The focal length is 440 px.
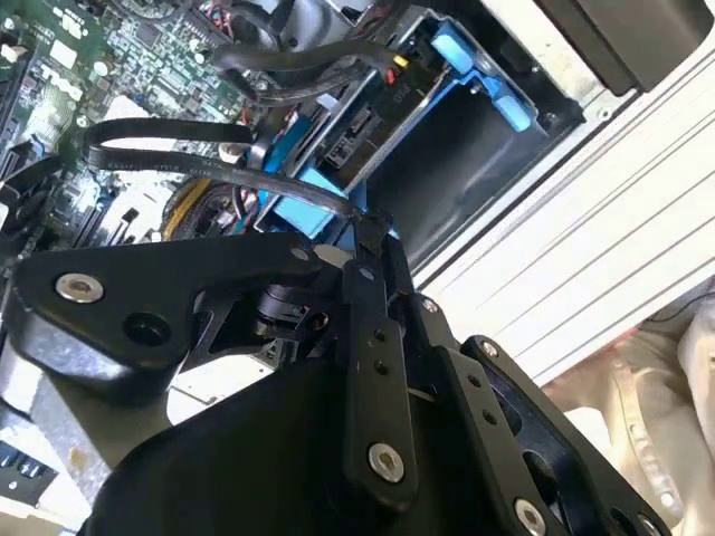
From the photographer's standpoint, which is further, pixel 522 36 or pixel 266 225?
pixel 266 225

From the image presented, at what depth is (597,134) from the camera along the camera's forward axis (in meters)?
0.160

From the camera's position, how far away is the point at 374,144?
0.593ft

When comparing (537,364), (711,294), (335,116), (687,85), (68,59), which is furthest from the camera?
(711,294)

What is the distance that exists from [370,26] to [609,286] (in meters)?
0.325

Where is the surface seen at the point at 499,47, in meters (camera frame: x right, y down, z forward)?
(0.051, -0.078, 0.156)

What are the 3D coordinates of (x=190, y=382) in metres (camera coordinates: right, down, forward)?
(-0.089, 0.062, 0.236)

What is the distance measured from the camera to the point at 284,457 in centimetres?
6.6

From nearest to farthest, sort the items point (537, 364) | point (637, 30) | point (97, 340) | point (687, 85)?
point (97, 340)
point (637, 30)
point (687, 85)
point (537, 364)

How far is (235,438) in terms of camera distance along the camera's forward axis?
0.065 meters

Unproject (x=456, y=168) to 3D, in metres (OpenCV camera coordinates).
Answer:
(0.053, -0.052, 0.232)

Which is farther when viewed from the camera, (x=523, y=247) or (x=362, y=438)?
(x=523, y=247)

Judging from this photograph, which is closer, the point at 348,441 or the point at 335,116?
the point at 348,441

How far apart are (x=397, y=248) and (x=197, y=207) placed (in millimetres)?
163

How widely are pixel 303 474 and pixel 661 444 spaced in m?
0.693

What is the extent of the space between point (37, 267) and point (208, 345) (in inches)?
1.40

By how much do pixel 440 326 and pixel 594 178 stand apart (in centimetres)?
29.4

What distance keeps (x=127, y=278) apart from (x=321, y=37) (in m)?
0.261

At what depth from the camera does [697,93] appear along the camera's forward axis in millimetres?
308

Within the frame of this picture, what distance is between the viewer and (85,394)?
0.065 m

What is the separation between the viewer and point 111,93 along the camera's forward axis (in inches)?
11.50

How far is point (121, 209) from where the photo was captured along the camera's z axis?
1.106 ft

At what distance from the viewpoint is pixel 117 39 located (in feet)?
0.905
